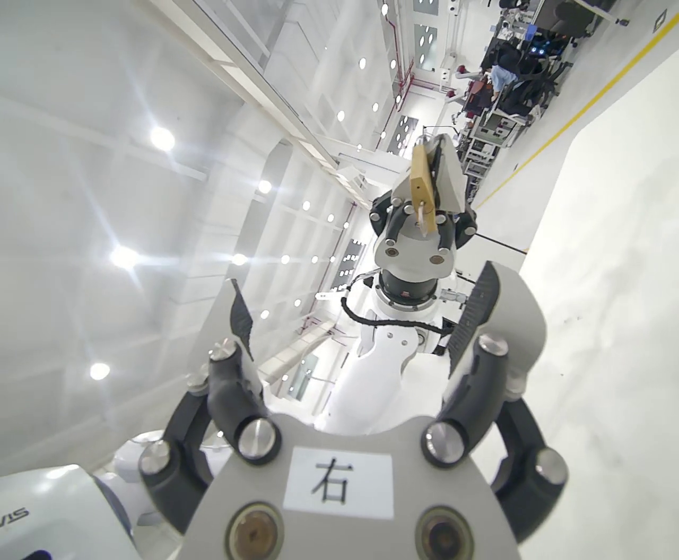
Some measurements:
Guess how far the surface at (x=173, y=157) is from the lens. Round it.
It's about 312 cm away.

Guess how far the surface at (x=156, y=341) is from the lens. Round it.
It's about 395 cm away.

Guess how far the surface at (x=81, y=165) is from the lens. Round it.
It's about 237 cm away.

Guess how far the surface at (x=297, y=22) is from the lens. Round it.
It's about 382 cm away.

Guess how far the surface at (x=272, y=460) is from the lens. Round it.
It's about 6 cm away.

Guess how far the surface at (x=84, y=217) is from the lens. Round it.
It's about 252 cm away.

